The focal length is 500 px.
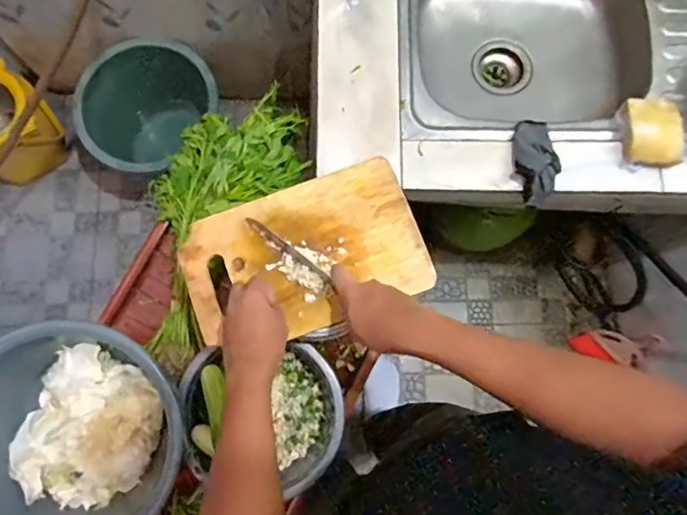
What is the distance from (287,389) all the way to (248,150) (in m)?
0.373

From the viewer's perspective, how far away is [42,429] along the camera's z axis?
67.2 centimetres

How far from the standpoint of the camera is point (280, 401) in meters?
0.724

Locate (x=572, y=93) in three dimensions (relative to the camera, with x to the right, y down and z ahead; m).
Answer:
(0.410, -0.297, 0.961)

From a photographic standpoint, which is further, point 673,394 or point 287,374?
point 287,374

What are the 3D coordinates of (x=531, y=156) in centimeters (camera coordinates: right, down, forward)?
(27.3, -14.9, 77.5)

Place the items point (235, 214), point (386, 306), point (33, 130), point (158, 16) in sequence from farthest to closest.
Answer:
point (33, 130)
point (158, 16)
point (235, 214)
point (386, 306)

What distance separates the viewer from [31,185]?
1371 mm

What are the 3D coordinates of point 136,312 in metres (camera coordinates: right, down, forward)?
(-0.340, 0.091, 0.792)

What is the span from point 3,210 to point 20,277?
0.673 ft

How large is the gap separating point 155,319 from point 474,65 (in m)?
0.748

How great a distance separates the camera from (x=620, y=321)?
137.4 centimetres

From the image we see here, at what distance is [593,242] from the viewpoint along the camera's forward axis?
4.382ft

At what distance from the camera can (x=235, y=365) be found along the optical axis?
19.43 inches

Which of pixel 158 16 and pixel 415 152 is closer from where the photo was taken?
pixel 415 152

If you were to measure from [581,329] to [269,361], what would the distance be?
1164 mm

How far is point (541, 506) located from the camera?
2.007 ft

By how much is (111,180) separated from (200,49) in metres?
0.481

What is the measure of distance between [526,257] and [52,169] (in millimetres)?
1364

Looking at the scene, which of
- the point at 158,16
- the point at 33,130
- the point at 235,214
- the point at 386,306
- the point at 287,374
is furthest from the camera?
the point at 33,130

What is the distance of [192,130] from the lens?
2.735ft

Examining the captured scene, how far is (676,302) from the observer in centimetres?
121.8
